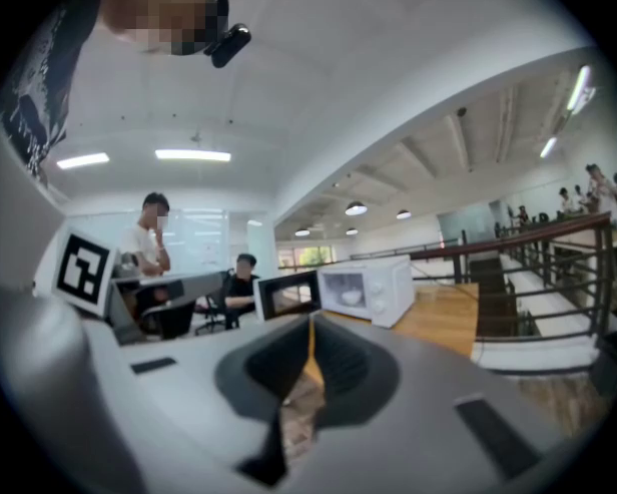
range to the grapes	not found
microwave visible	true
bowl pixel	(352, 298)
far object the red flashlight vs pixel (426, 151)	not in the image
